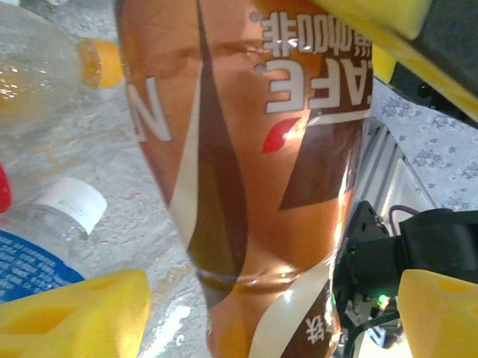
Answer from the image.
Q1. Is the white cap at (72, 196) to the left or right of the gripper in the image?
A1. left

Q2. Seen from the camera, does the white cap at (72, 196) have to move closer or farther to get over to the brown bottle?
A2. closer

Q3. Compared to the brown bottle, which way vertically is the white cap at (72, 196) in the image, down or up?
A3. down

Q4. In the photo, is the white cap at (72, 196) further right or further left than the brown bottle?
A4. left

